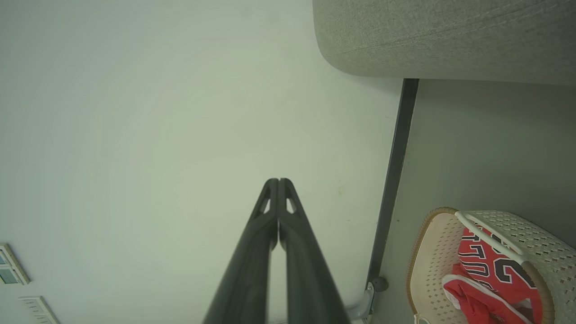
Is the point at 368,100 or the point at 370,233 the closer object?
the point at 368,100

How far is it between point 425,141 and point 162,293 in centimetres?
101.3

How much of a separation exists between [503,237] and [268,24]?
0.585 metres

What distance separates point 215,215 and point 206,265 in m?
0.218

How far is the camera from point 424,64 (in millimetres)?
230

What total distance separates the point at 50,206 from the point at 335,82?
2.789 ft

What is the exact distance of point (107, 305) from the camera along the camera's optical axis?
781mm

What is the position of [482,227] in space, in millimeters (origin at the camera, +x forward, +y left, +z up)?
(333, -300, -73)

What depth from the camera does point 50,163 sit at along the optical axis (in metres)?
0.540

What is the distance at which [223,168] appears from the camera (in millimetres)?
631

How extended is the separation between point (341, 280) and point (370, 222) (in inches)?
11.94

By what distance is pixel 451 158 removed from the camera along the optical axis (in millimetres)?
528

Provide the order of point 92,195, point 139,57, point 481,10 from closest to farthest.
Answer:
1. point 481,10
2. point 139,57
3. point 92,195

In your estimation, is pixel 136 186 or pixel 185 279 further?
pixel 185 279

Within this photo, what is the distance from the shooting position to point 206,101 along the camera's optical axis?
54.2 cm

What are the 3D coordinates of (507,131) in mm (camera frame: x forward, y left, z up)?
(398, -410, 93)

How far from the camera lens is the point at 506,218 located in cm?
36.7

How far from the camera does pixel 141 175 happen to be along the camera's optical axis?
0.601 metres

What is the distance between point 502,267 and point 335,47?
0.460m

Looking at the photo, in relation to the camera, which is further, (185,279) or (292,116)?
(185,279)

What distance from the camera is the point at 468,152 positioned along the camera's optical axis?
483 millimetres

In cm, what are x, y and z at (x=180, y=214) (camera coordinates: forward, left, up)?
(67.5, 33.4, -10.6)

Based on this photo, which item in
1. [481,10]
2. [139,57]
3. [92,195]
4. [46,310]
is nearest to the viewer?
[481,10]
